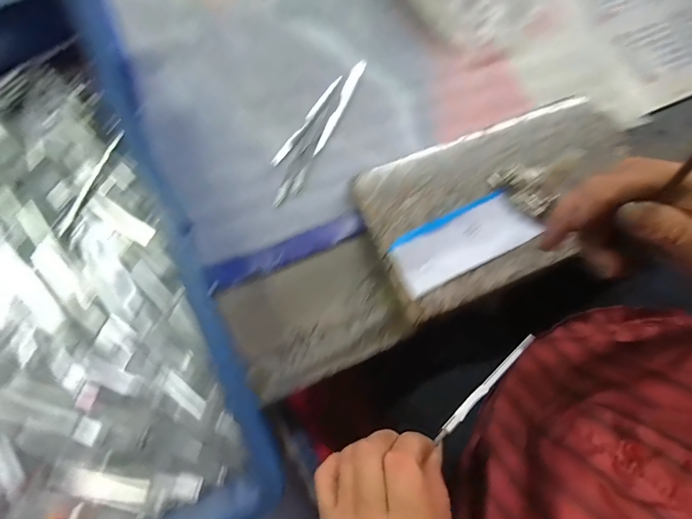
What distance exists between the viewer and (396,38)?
36.0 centimetres

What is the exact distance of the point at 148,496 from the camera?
259 mm

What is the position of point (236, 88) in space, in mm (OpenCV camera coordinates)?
(-108, -169, 346)

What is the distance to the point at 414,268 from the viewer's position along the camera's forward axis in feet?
0.926

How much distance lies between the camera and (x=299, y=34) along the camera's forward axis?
36.0cm

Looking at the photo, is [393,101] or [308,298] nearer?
[308,298]

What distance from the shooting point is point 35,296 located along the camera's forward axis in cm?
27.0

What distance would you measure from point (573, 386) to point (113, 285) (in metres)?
0.407

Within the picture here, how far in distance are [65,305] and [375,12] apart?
0.393 metres

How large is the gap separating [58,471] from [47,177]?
0.767 feet

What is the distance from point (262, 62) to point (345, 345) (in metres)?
0.291

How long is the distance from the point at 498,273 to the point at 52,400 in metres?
0.358

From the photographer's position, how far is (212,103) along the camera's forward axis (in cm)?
34.0

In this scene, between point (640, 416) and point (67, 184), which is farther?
point (67, 184)

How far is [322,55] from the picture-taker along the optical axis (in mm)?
357

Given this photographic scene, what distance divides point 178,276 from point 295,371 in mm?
124

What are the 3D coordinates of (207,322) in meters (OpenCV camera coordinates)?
(-0.114, 0.052, 0.286)

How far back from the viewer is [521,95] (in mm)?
338

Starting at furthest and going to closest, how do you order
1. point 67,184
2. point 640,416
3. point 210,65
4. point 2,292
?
point 210,65 > point 67,184 > point 2,292 > point 640,416

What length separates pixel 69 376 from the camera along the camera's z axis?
26.6 cm

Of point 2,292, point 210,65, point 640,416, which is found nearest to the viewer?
point 640,416

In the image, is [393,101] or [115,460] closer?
[115,460]

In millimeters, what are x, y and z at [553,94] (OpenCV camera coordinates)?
(209, -166, 352)
